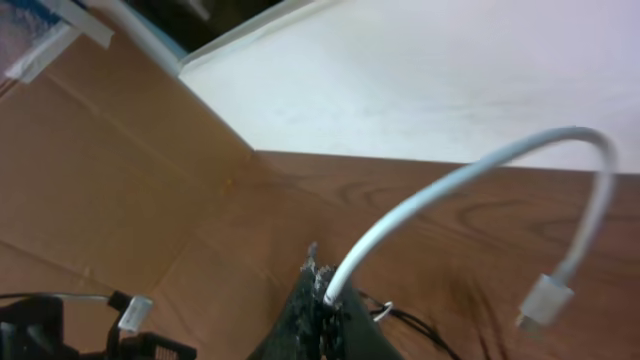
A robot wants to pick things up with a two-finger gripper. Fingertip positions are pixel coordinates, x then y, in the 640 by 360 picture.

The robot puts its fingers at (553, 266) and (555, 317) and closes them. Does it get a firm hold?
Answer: No

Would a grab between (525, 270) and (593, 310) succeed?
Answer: Yes

